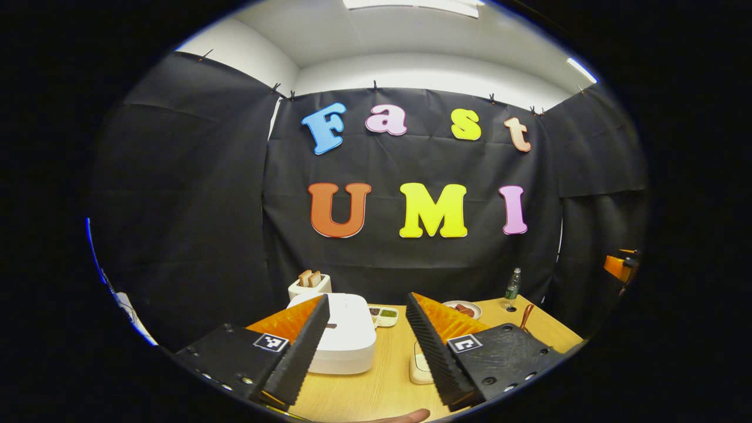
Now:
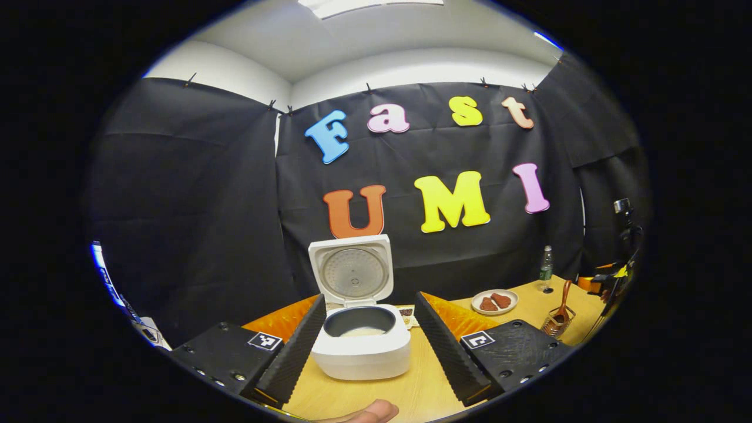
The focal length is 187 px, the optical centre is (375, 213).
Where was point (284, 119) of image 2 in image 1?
[284, 103]
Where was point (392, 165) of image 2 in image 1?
[381, 167]
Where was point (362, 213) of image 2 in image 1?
[344, 209]
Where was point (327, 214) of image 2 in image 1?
[310, 205]
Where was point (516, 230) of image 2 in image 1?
[489, 248]
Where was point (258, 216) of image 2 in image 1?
[241, 198]
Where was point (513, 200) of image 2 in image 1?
[492, 219]
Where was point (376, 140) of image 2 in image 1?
[371, 138]
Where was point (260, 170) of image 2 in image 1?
[251, 152]
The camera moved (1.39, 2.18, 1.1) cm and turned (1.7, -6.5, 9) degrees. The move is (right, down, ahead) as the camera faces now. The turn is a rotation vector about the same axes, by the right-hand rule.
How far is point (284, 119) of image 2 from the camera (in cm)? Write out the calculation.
Same point in image 1: (284, 103)
Lens distortion: too large to triangulate
Depth by eye ≈ 105.6 cm
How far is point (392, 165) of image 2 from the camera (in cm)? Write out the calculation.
Same point in image 1: (381, 167)
Lens distortion: too large to triangulate
Depth by eye ≈ 96.5 cm
